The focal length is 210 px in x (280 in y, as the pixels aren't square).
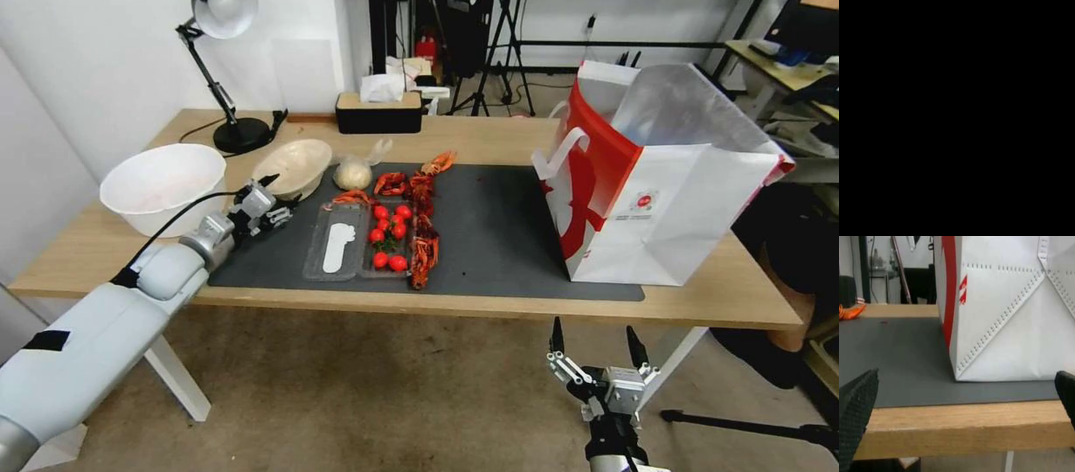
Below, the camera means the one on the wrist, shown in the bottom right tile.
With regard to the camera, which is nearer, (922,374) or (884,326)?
(922,374)

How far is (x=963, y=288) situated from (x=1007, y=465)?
91.2 centimetres

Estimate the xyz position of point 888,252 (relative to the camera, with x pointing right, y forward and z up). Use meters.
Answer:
(-0.863, 2.703, 0.964)

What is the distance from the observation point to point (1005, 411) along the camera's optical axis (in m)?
0.200

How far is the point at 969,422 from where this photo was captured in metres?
0.184

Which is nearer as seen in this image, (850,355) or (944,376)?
(944,376)

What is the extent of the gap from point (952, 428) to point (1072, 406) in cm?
9.7

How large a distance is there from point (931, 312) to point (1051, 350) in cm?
46.0

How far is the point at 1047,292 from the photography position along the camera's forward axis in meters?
0.235

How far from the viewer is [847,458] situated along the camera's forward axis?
0.084 m

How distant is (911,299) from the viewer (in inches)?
106.96

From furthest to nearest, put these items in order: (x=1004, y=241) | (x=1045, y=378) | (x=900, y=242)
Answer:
(x=900, y=242), (x=1045, y=378), (x=1004, y=241)

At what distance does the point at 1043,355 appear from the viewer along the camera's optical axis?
24.8 cm

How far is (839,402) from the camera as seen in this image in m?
0.086

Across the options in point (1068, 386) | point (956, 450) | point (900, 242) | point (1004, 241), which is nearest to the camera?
point (1068, 386)

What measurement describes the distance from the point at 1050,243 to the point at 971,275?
0.276ft

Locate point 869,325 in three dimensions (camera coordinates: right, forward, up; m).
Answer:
(-0.201, 0.483, 0.048)

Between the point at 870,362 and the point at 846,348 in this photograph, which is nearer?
the point at 870,362

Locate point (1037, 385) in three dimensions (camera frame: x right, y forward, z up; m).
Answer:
(0.089, 0.243, -0.027)

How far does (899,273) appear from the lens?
8.501ft

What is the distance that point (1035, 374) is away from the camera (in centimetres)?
25.1

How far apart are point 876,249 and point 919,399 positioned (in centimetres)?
279.8

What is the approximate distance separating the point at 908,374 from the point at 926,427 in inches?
3.82
